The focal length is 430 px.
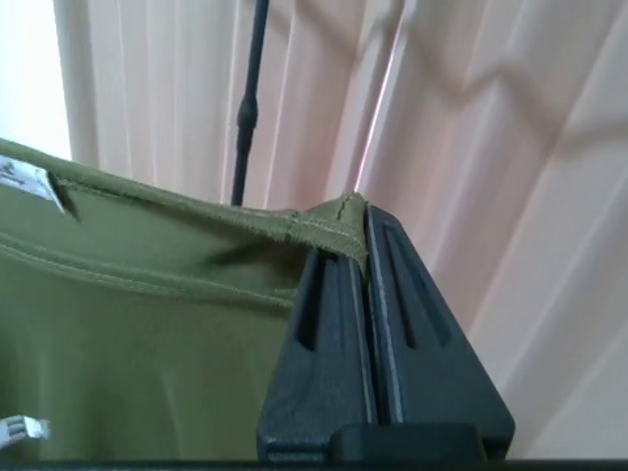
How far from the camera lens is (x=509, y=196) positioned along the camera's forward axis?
637mm

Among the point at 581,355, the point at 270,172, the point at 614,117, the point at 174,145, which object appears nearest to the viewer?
the point at 614,117

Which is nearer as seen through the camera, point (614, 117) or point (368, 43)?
point (614, 117)

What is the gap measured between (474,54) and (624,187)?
265mm

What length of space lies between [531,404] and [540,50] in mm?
563

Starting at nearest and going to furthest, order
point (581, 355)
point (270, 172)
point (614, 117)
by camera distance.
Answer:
point (614, 117) < point (581, 355) < point (270, 172)

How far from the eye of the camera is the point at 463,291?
2.440 ft

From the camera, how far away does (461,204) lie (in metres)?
0.678

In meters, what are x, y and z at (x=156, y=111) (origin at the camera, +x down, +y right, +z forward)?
(-0.348, -0.442, 1.224)

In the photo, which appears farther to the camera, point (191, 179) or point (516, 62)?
point (191, 179)

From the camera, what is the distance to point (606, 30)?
49.0cm

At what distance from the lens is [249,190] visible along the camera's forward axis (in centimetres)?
102.8

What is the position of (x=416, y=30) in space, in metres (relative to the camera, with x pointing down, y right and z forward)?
(-0.305, 0.154, 0.635)

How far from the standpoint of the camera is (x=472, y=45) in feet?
1.964

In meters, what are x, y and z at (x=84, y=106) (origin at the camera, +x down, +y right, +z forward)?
(-0.437, -0.777, 1.478)

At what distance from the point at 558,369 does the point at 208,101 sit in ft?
3.005

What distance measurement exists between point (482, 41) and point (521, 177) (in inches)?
7.82

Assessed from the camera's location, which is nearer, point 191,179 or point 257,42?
point 257,42

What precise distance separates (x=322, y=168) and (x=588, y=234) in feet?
1.689

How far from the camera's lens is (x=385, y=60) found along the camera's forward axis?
0.682 metres

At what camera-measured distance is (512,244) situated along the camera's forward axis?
0.658 meters

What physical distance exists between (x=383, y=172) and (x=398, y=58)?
0.637ft

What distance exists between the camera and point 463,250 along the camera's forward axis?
0.713 m
